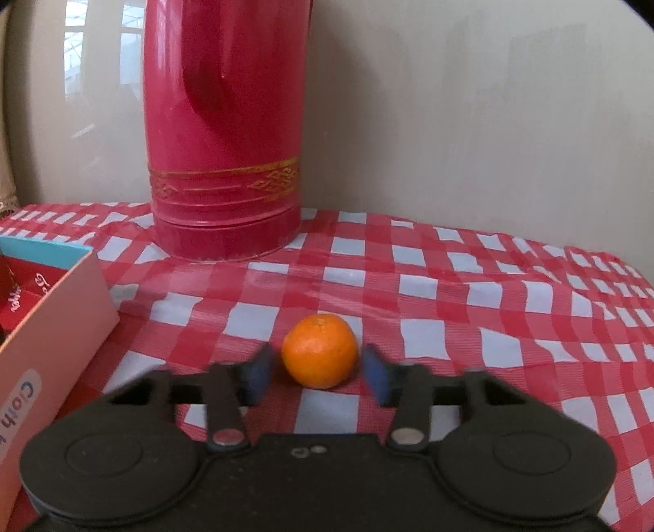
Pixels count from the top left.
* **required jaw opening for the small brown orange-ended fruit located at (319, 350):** 3.8 cm
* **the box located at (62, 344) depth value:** 12.1 cm
